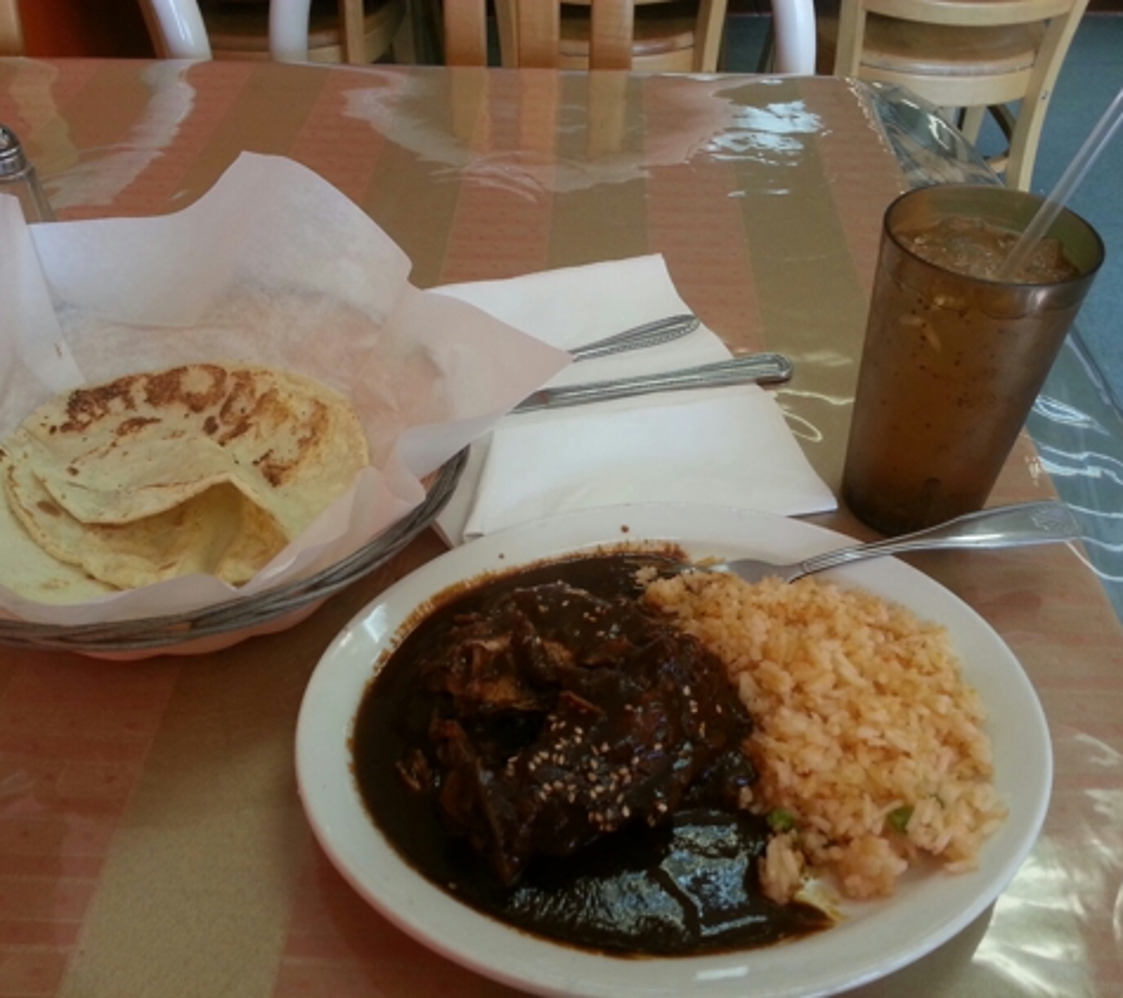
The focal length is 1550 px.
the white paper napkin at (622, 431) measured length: 0.191 metres
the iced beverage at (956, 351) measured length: 0.139 metres
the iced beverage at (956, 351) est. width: 0.070 metres
